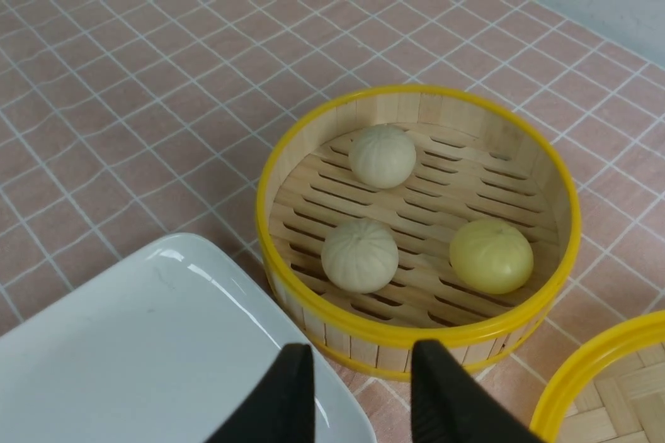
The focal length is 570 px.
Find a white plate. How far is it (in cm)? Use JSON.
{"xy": [127, 370], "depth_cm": 39.6}
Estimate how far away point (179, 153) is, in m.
0.52
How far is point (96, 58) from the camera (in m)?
0.61
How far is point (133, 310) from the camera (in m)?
0.42
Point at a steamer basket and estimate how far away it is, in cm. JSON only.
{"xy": [491, 173], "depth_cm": 46.0}
